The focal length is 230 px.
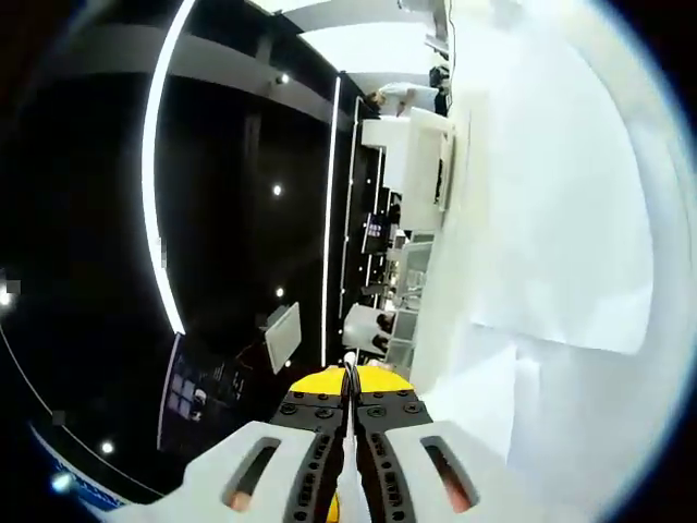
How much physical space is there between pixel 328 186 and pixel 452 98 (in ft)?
12.393

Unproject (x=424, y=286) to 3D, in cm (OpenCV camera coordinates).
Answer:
(35.2, 10.0, 103.4)

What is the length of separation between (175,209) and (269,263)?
1.694 meters

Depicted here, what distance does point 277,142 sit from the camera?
275.6cm

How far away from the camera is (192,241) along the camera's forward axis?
1.983 m

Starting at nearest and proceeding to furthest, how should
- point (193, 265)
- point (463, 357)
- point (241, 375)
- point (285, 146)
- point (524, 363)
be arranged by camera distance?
point (524, 363) < point (463, 357) < point (241, 375) < point (193, 265) < point (285, 146)

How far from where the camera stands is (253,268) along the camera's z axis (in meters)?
2.951

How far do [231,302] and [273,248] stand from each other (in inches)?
40.71

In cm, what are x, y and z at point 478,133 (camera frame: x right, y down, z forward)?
(20.7, -20.9, 28.0)

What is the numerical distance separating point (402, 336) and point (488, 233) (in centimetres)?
287.7

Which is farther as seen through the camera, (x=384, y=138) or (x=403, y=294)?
(x=384, y=138)

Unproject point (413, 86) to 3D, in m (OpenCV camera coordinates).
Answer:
(0.760, -2.100, 2.034)

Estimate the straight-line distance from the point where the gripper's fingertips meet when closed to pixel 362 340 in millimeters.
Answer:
6677

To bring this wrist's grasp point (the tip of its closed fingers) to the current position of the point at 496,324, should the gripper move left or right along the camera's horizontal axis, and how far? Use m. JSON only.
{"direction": "right", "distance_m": 0.106}

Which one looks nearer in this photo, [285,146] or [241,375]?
[241,375]

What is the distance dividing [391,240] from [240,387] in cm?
303.3

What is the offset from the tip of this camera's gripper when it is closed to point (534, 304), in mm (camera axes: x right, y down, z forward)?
(95, -32, -29)

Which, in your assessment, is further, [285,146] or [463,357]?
[285,146]

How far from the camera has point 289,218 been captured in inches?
136.53

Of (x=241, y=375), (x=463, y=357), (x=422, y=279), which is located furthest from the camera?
(x=422, y=279)

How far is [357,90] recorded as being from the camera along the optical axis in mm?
4316

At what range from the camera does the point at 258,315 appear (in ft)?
10.504

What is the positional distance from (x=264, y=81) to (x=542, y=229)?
3.241 meters

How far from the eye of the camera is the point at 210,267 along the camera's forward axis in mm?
2273

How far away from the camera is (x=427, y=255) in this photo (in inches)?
43.75

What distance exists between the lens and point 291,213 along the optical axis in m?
3.484

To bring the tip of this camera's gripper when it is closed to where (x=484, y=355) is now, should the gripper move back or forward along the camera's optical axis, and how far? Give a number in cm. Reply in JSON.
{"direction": "forward", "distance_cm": 2.9}
